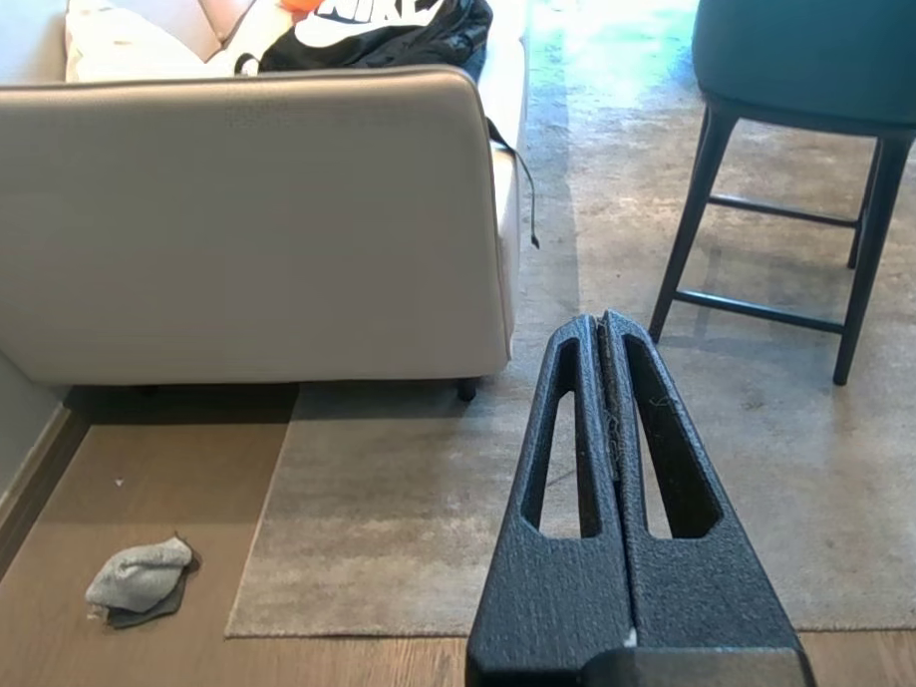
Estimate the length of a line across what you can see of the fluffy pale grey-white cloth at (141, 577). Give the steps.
Physical size ≈ 9.4 cm
Edge pixels: (121, 551), (158, 600)
Apparent size = √((158 − 121)² + (600 − 551)²) = 61 px
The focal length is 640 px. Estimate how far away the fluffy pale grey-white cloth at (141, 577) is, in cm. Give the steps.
Distance = focal length × physical size ÷ apparent size = 640 × 9.4 ÷ 61 = 98.6 cm
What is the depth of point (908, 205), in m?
1.588
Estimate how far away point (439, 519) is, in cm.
107.8
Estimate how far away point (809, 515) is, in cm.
106.7
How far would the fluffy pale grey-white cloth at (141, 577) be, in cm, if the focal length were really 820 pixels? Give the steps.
Distance = focal length × physical size ÷ apparent size = 820 × 9.4 ÷ 61 = 126.4 cm
